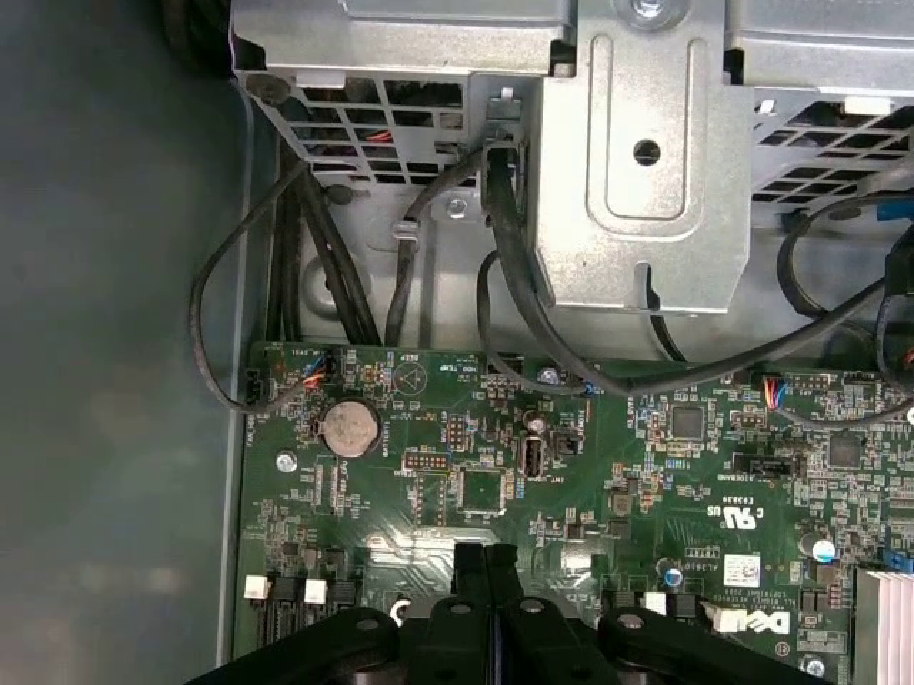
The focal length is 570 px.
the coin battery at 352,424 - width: 23 millimeters.
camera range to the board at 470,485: 207 millimeters.
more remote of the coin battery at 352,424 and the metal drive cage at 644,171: The coin battery.
